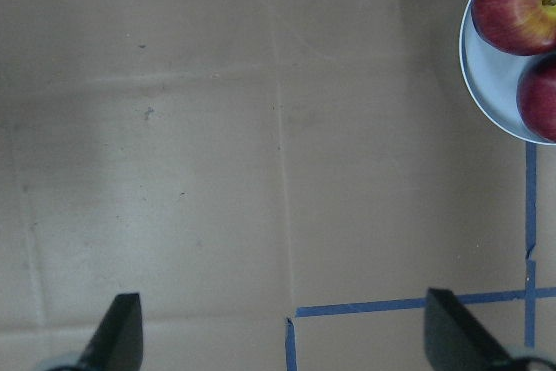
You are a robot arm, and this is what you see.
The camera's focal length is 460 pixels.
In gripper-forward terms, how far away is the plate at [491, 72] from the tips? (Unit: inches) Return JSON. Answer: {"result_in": 10.5}
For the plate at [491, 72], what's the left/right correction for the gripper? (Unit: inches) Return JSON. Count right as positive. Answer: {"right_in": 8.2}
